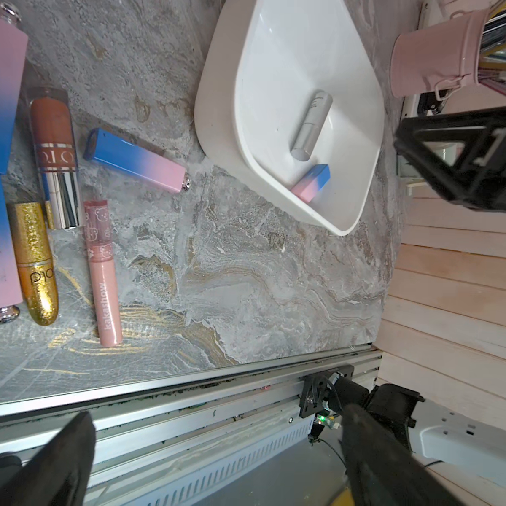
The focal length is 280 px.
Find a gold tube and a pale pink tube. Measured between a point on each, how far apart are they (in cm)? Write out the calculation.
Gold tube: at (28, 227), depth ≈ 16.5 cm
Pale pink tube: at (98, 224), depth ≈ 19.1 cm
Difference across the image ≈ 3.0 cm
Depth difference = 19.1 − 16.5 = 2.6 cm
Total distance = √(difference across the image² + depth difference²) = √(3.0² + 2.6²) = 4.0 cm
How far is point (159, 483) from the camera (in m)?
0.291
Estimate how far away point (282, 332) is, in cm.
39.7
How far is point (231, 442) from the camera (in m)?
0.360
